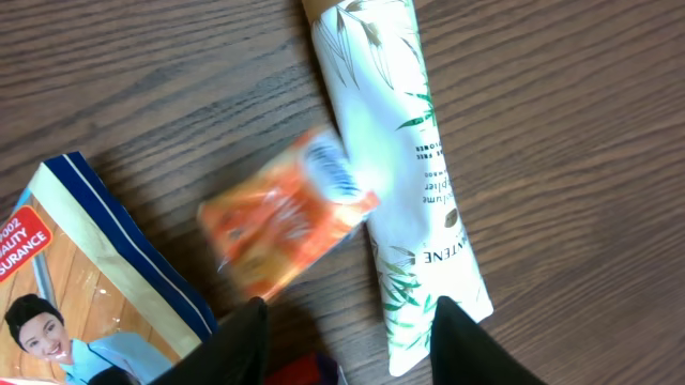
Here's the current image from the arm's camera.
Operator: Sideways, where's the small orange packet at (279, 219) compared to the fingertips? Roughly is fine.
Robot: 0.03 meters to the left
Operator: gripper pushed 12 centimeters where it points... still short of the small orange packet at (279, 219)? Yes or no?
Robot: no
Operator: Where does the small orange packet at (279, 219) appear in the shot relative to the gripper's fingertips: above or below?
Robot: above
